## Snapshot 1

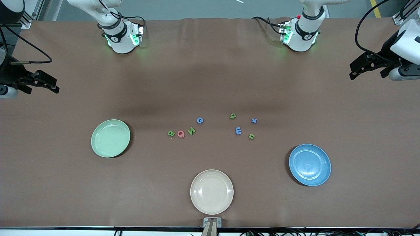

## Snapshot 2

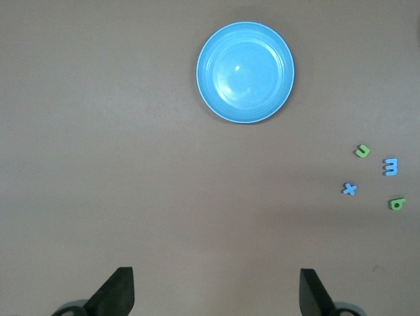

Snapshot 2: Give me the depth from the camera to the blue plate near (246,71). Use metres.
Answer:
0.591
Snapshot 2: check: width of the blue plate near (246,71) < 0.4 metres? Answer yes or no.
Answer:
yes
